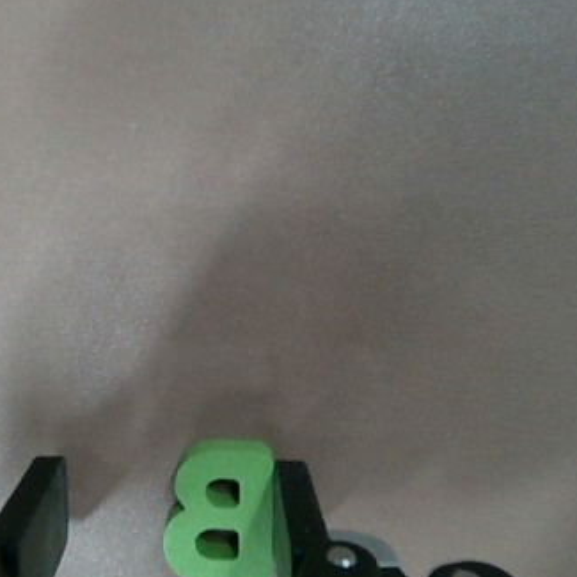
The straight-line distance between the gripper tips and the small green letter is 0.6 in.
